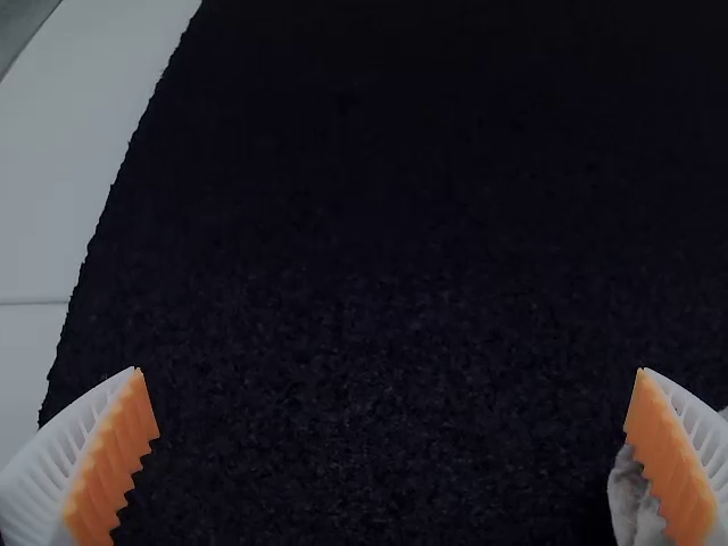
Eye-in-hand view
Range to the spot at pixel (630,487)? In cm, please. 19
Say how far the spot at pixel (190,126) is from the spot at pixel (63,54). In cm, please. 23
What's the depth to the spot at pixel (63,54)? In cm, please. 43
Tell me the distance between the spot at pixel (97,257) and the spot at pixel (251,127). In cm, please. 11
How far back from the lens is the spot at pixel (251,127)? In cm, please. 33
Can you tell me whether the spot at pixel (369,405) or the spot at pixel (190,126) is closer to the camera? spot at pixel (369,405)
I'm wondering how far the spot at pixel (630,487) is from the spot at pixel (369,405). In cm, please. 10
